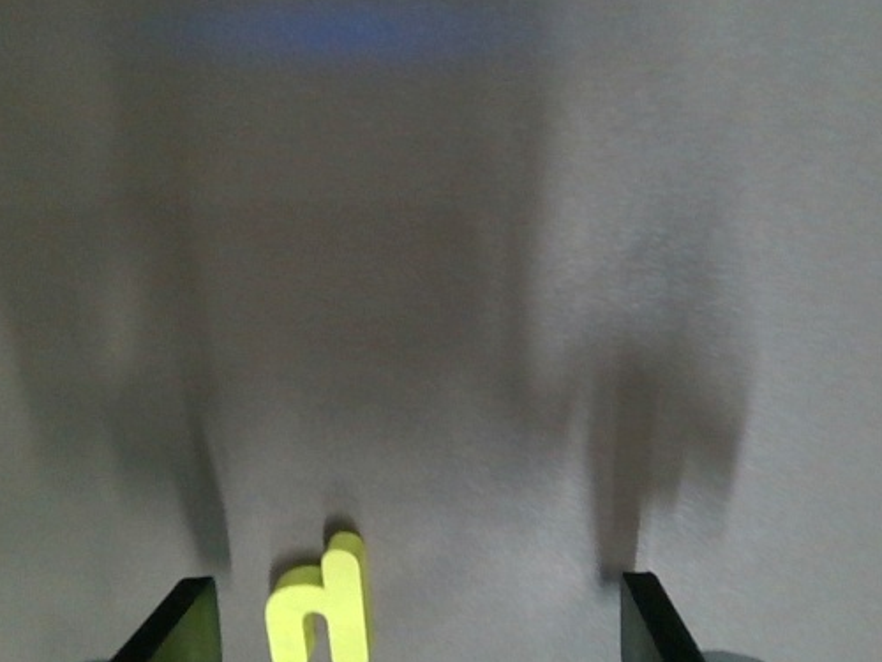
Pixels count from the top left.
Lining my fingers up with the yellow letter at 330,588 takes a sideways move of 19 mm to the left.
